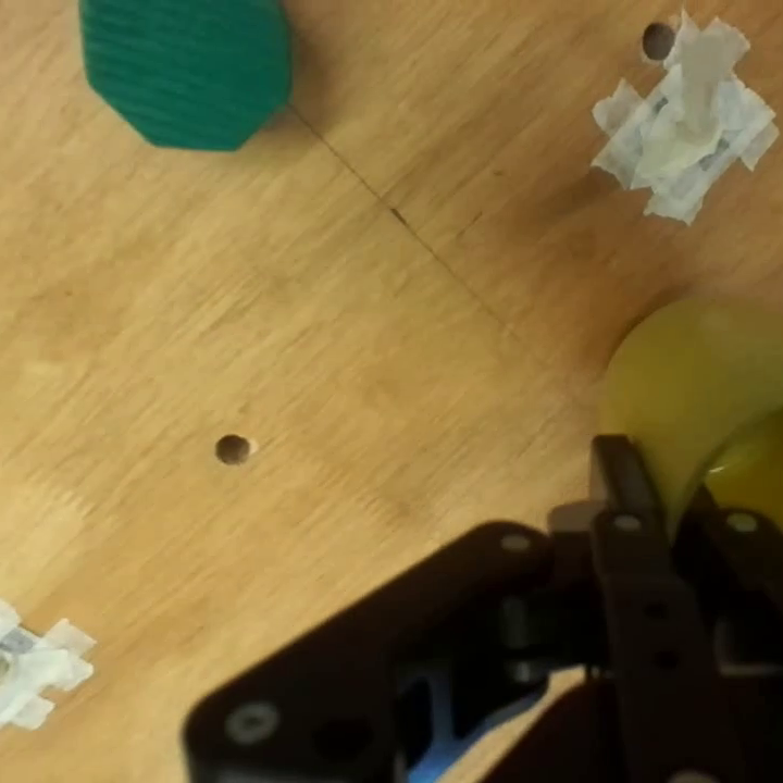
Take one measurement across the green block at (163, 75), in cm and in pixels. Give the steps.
True size ≈ 3.7 cm
Edges: (87, 75), (290, 75)
Apparent size = 290 - 87 = 203 px
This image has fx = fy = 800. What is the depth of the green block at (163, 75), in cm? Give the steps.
Depth = focal length × true size / apparent size = 800 × 3.7 / 203 = 14.6 cm
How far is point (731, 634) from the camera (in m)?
0.12
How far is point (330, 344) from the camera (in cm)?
22.1
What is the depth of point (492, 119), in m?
0.20
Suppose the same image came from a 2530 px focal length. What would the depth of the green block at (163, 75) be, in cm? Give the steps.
Depth = focal length × true size / apparent size = 2530 × 3.7 / 203 = 46.1 cm
